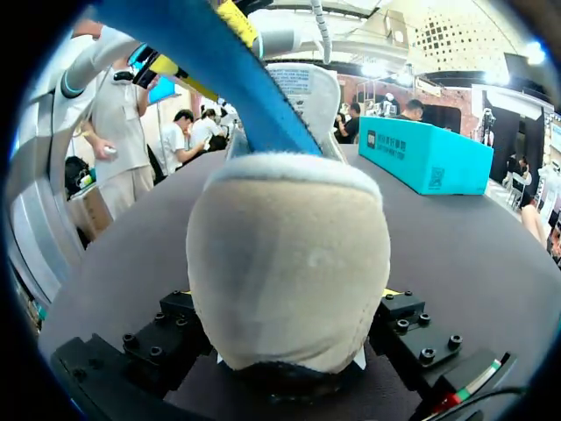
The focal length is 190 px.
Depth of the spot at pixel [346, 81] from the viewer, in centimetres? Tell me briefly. The depth of the spot at pixel [346, 81] is 411 cm.
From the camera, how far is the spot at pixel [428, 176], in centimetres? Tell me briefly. The camera is separated from the spot at pixel [428, 176] by 28 cm.
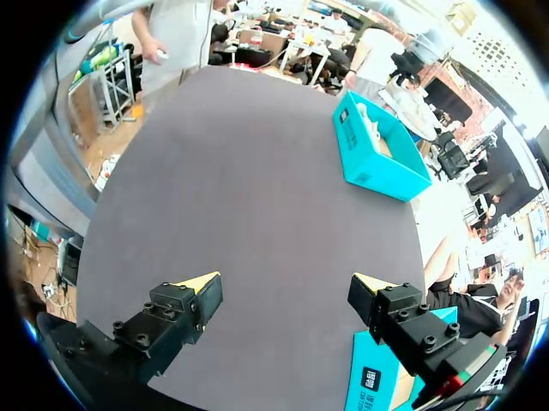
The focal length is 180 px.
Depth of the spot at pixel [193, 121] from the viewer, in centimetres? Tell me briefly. The depth of the spot at pixel [193, 121] is 43 cm.
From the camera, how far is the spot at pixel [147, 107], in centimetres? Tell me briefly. The camera is separated from the spot at pixel [147, 107] by 62 cm.
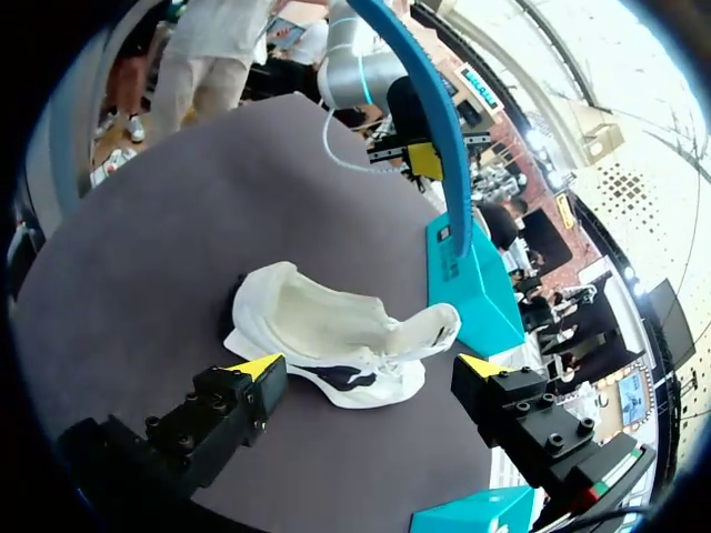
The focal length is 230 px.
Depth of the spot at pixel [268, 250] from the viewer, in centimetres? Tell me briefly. The depth of the spot at pixel [268, 250] is 31 cm.
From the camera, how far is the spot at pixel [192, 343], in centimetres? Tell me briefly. The camera is separated from the spot at pixel [192, 343] by 18 cm.
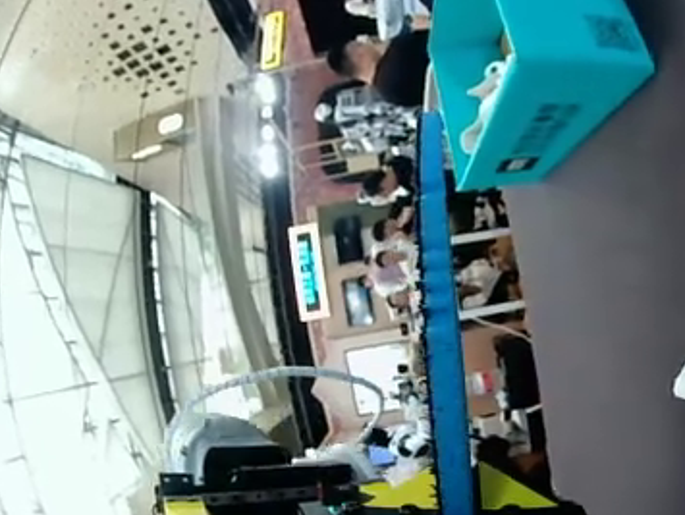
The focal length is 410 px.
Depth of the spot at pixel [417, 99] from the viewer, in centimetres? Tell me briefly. The depth of the spot at pixel [417, 99] is 180 cm.
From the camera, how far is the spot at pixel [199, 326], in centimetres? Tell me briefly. The camera is separated from the spot at pixel [199, 326] by 653 cm.
